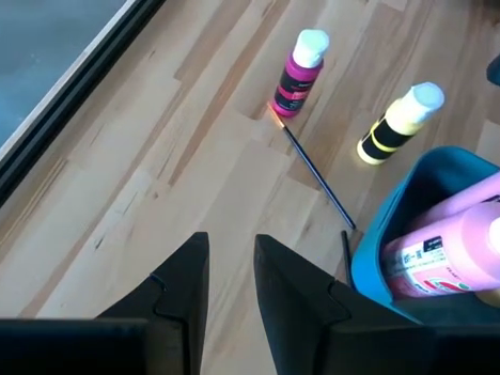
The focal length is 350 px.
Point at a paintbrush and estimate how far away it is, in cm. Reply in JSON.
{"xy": [277, 118], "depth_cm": 38.4}
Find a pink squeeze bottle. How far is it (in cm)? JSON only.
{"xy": [473, 252], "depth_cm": 19.3}
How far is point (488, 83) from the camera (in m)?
0.405
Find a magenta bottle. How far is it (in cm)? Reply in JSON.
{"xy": [305, 60], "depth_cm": 30.7}
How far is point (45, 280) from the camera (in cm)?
32.0
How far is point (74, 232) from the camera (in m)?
0.336
